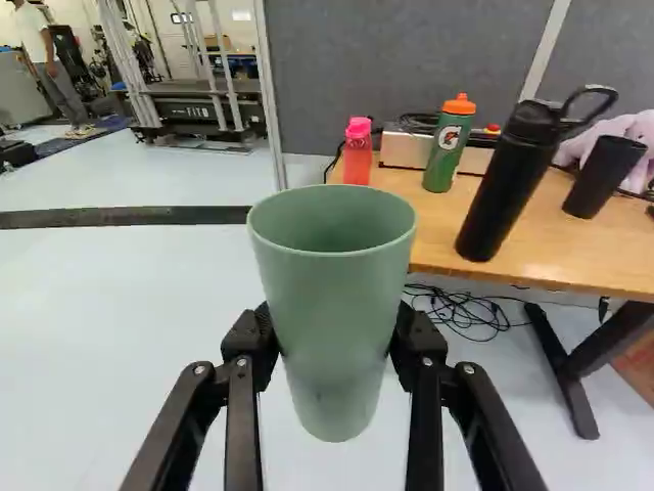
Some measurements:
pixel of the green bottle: <449, 143>
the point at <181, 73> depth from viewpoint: 5.63 m
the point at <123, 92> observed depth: 2.80 m
